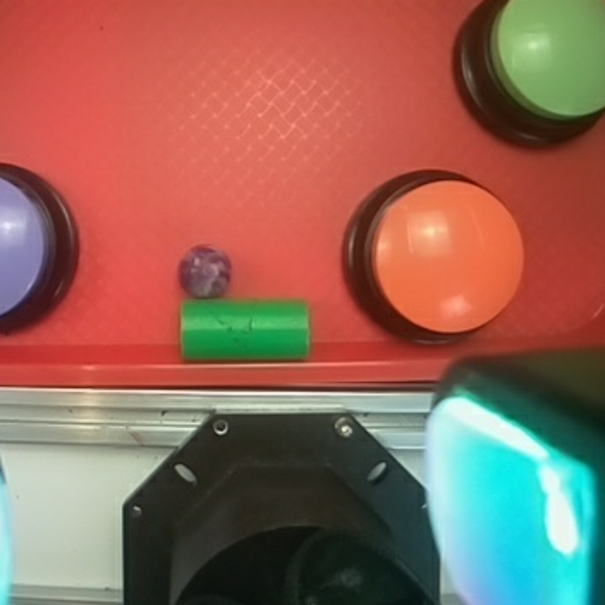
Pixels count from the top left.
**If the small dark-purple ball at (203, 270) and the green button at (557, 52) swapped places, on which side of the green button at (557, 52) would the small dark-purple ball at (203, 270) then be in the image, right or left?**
Right

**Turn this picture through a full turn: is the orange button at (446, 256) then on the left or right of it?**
Right

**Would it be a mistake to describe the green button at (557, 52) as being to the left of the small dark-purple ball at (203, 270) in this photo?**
Yes

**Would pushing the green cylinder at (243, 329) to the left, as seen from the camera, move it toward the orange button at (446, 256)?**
No

